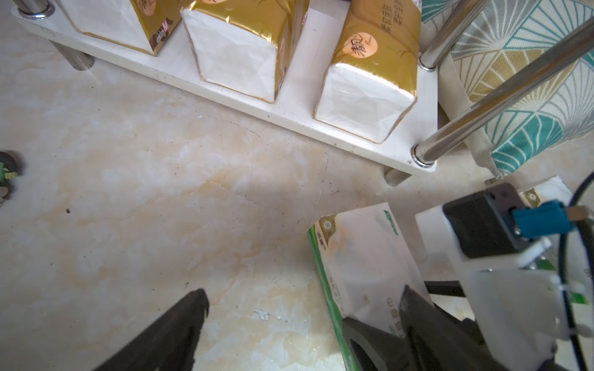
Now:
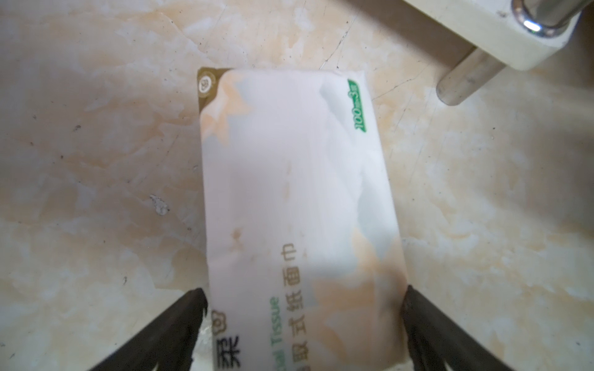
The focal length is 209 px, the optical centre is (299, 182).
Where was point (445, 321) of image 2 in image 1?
on the gripper
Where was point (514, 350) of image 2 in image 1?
[467, 310]
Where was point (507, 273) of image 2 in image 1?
[451, 270]
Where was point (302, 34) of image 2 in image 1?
[303, 168]
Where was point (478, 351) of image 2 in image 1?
on the gripper
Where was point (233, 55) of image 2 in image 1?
[269, 196]
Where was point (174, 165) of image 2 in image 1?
[260, 283]
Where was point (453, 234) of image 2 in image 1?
[421, 260]
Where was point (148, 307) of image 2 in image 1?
out of view
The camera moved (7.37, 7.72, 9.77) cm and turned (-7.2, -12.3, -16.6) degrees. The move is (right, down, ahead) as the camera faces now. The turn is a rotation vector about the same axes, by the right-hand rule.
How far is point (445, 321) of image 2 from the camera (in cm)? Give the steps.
Same point in image 1: it moves with the camera, so can't triangulate
Depth ~ 7.2 cm
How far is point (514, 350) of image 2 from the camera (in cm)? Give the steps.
Same point in image 1: (467, 310)
Lens distortion: small, but non-square pixels can throw off triangulation
Depth ~ 13.4 cm
